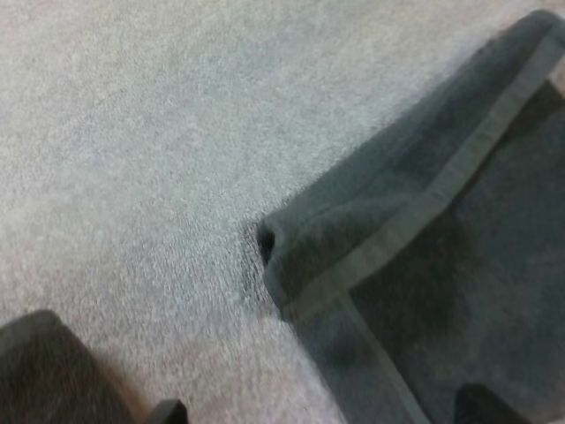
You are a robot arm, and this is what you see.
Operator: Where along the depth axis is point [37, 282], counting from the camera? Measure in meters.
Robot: approx. 0.296 m
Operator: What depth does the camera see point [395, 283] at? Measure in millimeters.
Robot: approx. 300 mm
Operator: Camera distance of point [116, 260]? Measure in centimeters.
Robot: approx. 30.1 cm
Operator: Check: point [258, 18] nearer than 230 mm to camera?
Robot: no
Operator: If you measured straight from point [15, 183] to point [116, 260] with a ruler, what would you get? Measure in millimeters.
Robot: approx. 72 mm
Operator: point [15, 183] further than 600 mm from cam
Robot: no
